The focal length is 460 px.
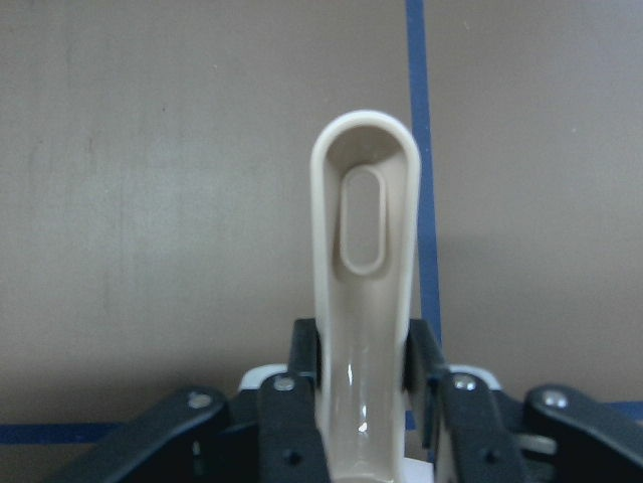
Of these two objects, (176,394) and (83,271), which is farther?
(83,271)

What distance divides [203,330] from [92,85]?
0.487ft

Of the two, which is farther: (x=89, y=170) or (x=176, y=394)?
(x=89, y=170)

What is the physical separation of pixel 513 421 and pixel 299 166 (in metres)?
0.17

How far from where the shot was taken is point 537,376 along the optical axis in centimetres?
23.4

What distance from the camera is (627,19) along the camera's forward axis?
0.26 m

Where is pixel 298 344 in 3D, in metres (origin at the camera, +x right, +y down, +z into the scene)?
(-0.008, 0.030, 0.132)

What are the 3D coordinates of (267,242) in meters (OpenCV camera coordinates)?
(-0.031, 0.001, 0.245)

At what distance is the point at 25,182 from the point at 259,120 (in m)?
0.13

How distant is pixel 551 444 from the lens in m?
0.10

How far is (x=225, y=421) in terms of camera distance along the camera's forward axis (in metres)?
0.10

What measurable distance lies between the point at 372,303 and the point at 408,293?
0.054ft

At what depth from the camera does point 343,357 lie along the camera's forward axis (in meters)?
0.16

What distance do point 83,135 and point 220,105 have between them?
7.6 centimetres

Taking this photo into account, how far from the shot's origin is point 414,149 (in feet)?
0.47

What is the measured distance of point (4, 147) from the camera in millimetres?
252

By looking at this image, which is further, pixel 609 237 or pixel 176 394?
pixel 609 237

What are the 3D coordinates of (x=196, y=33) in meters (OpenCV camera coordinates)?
(-0.072, -0.115, 0.260)

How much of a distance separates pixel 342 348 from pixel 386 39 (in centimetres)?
18.0

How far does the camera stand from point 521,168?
0.25 meters

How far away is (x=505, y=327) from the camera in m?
0.24
